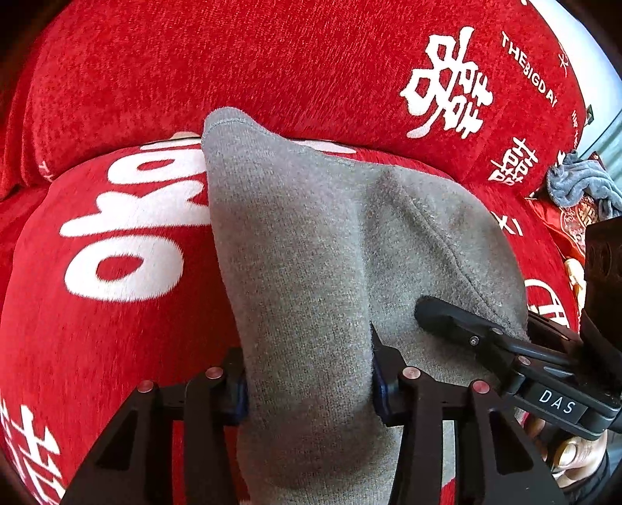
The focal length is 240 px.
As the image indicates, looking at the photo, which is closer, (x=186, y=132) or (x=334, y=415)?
(x=334, y=415)

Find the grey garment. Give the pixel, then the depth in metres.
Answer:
[311,253], 0.096 metres

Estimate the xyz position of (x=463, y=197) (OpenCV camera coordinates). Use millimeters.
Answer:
(121, -54, 161)

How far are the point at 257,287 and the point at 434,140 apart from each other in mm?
353

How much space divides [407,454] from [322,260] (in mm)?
75

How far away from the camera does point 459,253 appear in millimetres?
137

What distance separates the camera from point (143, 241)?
16.0 centimetres

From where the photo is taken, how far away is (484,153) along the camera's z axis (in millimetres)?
350

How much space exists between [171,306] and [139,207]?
0.110 meters

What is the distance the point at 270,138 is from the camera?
0.137m

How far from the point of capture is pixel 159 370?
0.385ft

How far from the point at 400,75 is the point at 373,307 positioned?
0.262 meters

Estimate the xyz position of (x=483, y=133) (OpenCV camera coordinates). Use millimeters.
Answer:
(304, -235, 299)

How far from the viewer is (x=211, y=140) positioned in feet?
0.393

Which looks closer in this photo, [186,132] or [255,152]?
[255,152]

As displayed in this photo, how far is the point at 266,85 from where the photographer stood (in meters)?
0.190

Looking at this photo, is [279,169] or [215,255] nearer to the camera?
[279,169]

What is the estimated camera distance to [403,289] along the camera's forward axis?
13.2cm

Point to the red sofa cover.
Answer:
[194, 70]
